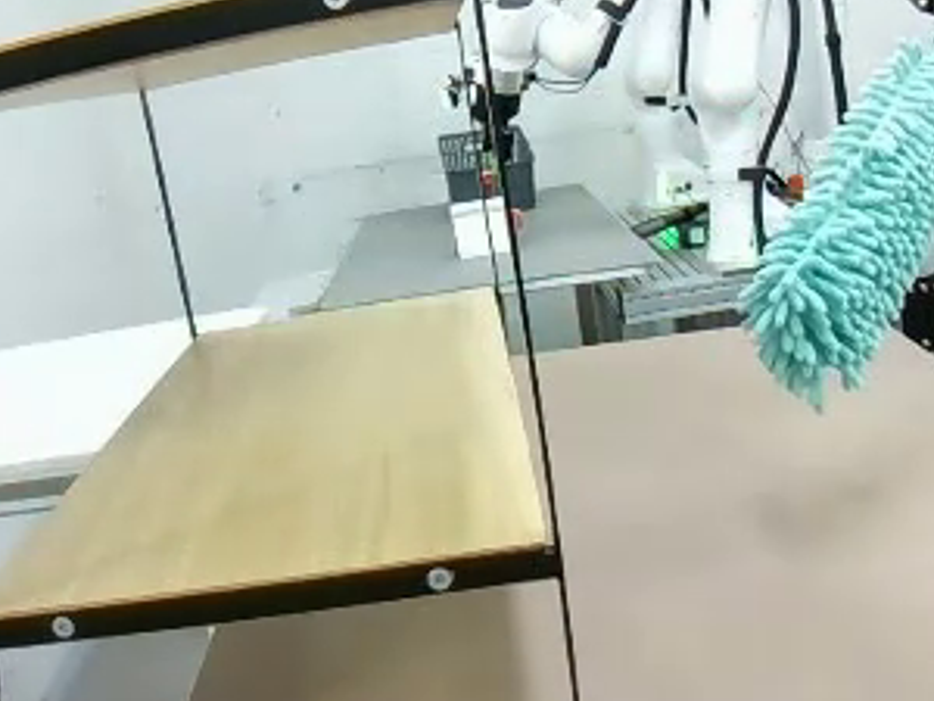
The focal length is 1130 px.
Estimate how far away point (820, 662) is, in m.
0.529
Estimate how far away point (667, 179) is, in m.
2.470
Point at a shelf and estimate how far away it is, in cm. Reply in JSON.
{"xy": [294, 440], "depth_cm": 48.8}
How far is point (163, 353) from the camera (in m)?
1.459
